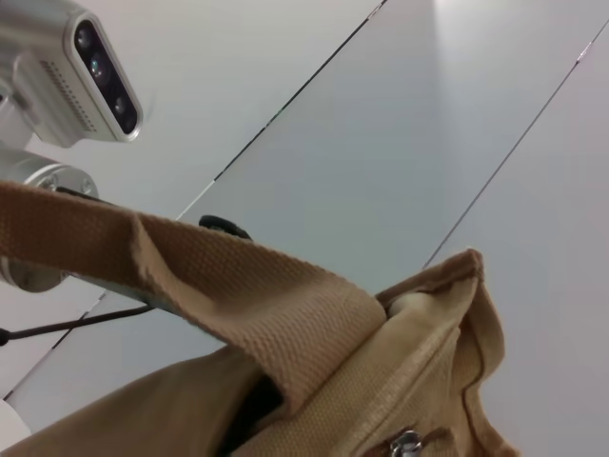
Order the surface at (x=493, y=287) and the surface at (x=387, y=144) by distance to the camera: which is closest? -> the surface at (x=493, y=287)
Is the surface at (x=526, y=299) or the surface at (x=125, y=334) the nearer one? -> the surface at (x=526, y=299)
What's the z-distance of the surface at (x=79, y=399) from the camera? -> about 76.7 centimetres
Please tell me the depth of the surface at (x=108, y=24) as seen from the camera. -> about 74.6 centimetres
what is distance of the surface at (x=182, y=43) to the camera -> about 82.9 centimetres
